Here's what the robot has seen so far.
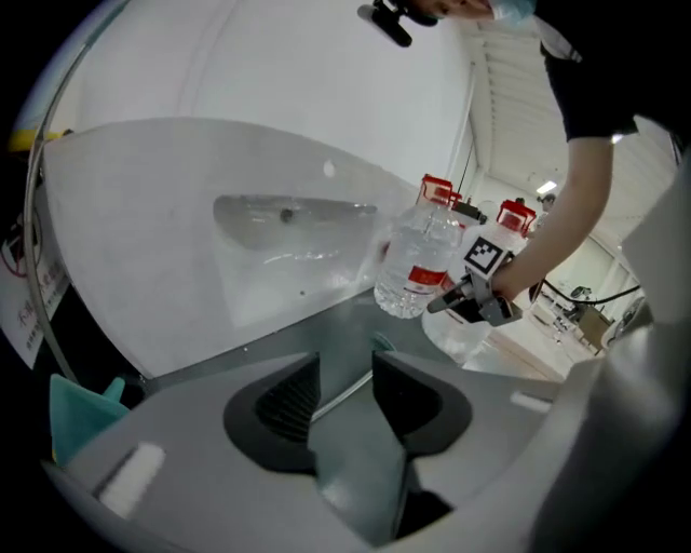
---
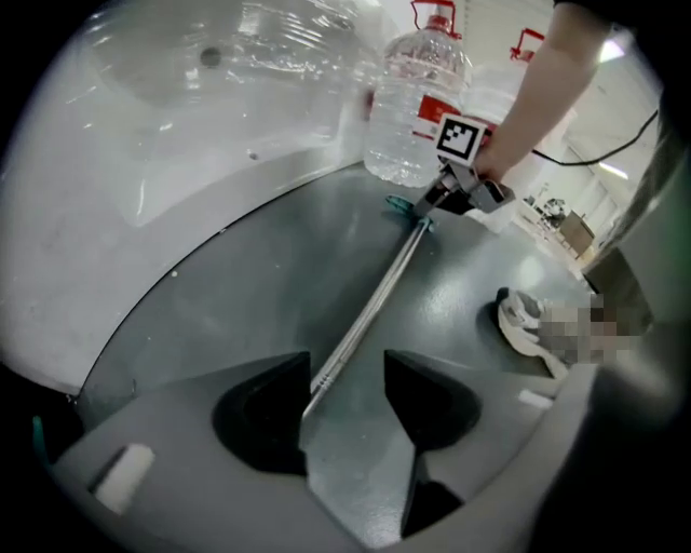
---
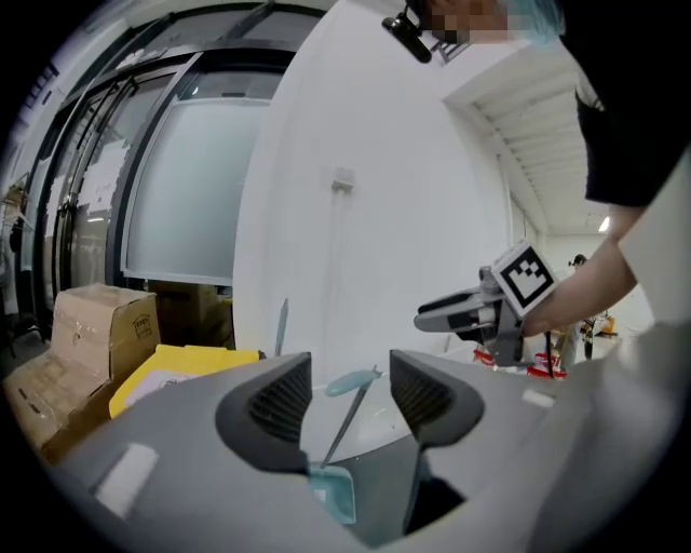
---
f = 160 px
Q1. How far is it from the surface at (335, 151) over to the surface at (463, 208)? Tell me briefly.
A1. 93.6 cm or so.

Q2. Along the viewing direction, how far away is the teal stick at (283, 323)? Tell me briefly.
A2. Estimated at 40.9 cm.

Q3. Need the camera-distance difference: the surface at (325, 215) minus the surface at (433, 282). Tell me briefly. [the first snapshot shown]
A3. Something like -16.6 cm.

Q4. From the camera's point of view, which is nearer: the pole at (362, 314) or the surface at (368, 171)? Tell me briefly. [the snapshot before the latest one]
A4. That would be the pole at (362, 314).

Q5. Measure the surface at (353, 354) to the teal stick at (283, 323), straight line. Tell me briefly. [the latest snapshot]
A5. Just about 39.4 cm.

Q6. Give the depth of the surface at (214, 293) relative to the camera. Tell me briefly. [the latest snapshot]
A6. It's 98.2 cm away.

